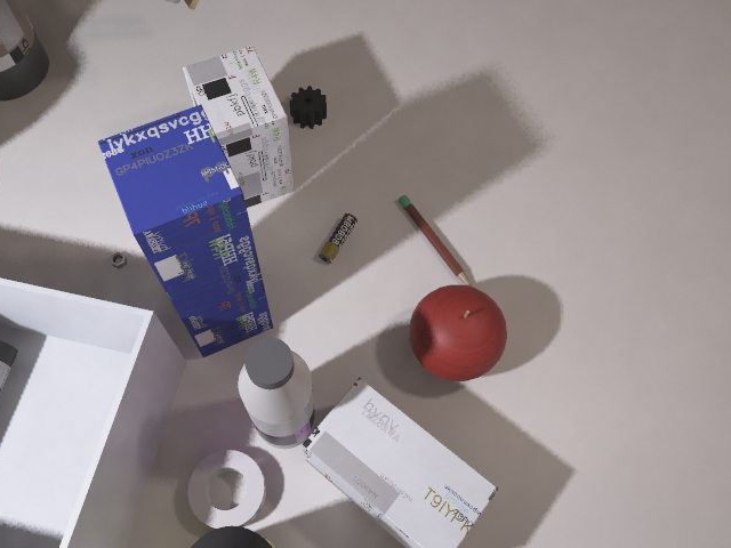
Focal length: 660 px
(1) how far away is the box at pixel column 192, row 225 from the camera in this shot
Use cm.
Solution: About 38.4cm
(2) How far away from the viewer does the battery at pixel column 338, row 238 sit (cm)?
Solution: About 61.1cm
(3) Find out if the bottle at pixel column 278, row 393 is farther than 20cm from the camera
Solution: Yes
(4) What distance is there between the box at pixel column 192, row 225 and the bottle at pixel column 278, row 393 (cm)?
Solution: About 12.0cm
